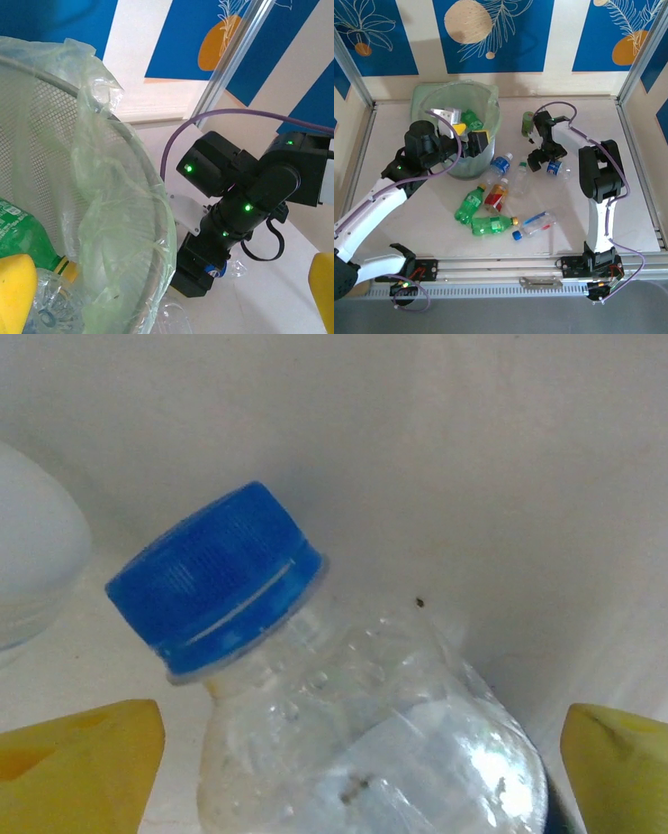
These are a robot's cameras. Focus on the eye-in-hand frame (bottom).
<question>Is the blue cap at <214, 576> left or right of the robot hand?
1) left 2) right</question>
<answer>1</answer>
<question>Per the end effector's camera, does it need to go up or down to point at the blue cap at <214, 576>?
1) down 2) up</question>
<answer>2</answer>
